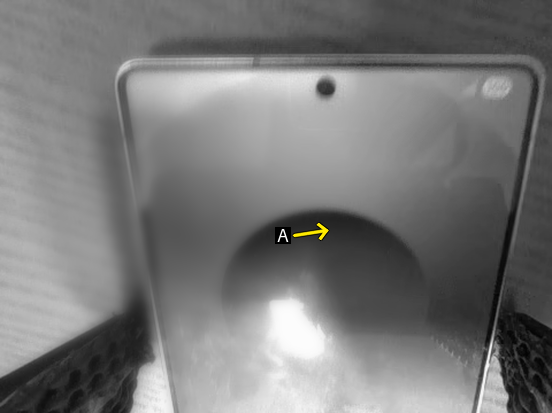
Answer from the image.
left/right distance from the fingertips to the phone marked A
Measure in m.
Taken left-right from the claw, the phone marked A is located 0.004 m right.
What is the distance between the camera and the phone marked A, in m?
Along the camera's viewing axis, the phone marked A is 0.084 m out.
